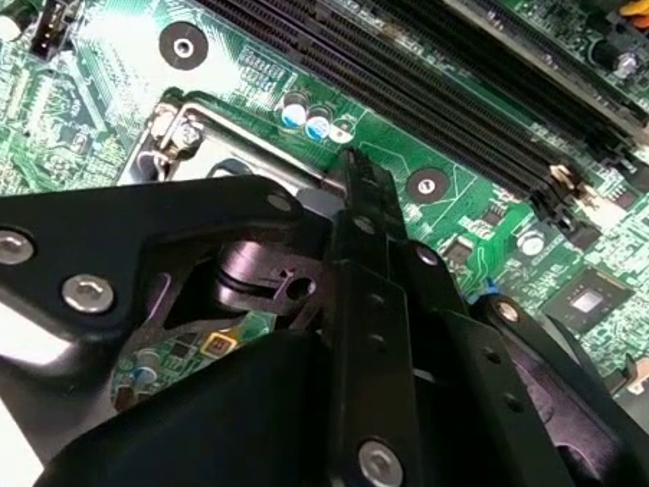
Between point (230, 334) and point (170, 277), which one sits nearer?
point (170, 277)

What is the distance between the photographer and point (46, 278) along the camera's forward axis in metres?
0.07

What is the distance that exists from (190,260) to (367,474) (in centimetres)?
5.1

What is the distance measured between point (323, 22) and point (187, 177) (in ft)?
0.18

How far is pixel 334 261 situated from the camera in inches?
4.15

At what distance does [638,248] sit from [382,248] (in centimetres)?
10.3

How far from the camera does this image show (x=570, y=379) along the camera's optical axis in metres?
0.11

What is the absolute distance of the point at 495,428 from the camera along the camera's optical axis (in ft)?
0.26

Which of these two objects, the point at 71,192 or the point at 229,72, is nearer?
the point at 71,192

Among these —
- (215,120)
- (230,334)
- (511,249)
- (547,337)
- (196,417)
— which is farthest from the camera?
(230,334)

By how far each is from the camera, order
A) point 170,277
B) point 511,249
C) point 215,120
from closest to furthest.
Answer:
point 170,277 → point 215,120 → point 511,249

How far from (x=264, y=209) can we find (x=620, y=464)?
76 millimetres

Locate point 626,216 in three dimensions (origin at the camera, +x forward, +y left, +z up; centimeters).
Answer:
(17.0, -9.0, 0.8)

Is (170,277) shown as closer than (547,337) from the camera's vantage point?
Yes

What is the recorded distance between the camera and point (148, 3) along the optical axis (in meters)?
0.13

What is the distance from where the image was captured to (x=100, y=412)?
7.2 cm

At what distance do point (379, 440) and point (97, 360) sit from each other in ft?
0.12

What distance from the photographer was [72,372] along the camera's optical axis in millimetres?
70

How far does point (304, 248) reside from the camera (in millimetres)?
118

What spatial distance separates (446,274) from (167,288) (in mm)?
60

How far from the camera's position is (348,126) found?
15.1 centimetres

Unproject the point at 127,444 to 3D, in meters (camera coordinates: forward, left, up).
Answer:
(0.061, 0.021, -0.022)

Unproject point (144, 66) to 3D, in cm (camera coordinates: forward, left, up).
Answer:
(13.9, 4.5, 4.4)
